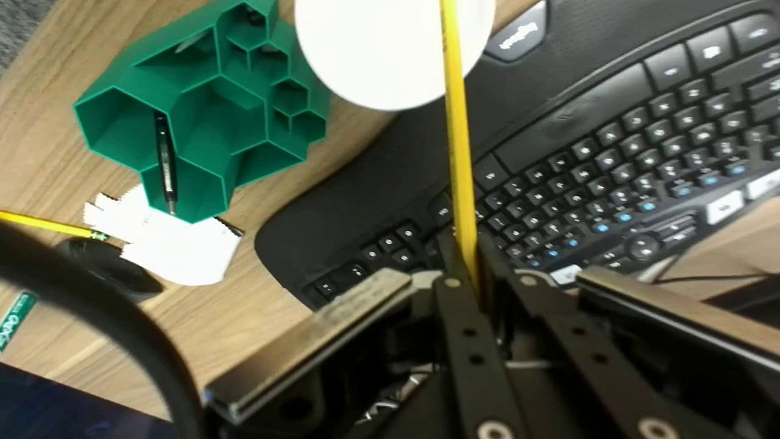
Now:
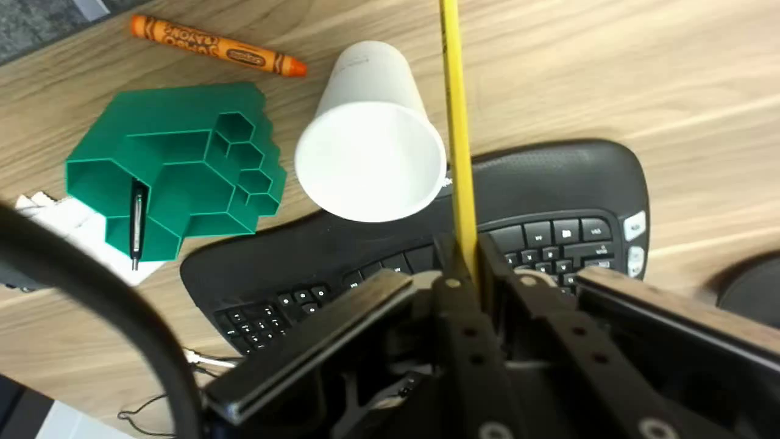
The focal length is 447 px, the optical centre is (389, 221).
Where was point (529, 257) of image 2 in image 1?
[663, 106]
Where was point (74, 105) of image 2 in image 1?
[95, 76]
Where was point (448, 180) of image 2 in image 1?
[528, 27]
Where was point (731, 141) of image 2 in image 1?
out of view
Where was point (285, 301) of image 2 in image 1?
[372, 254]
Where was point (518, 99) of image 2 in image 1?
out of view
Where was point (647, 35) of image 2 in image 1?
out of view
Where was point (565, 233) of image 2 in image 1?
[710, 51]
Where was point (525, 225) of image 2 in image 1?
[647, 61]
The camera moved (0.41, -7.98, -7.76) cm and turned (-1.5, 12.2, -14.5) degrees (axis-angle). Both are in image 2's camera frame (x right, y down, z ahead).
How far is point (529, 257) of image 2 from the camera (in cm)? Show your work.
Same point in image 1: (663, 106)
Lens distortion: small
With the camera's turn undone = (663, 106) rotated by (1.5, -12.2, 14.5) degrees = (566, 160)
Shift in y = 160 - 257 = -97 px
Pixels from centre = 160 - 221 = -61 px
Depth = (focal length · move down - pixels from centre · move ahead) / shift = (447 · (-7.98) - (-61) · (-7.76)) / (-97) = (-3567.06 - 473.36) / (-97) = -4040.42 / (-97) = 41.7 cm
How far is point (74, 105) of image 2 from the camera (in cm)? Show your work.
Same point in image 1: (95, 76)
Lens distortion: small
With the camera's turn undone = (95, 76) rotated by (1.5, -12.2, 14.5) degrees = (-9, -61)
Shift in y = -61 - 105 = -166 px
Pixels from centre = -61 - 221 = -282 px
Depth = (focal length · move down - pixels from centre · move ahead) / shift = (447 · (-7.98) - (-282) · (-7.76)) / (-166) = (-3567.06 - 2188.32) / (-166) = -5755.38 / (-166) = 34.7 cm
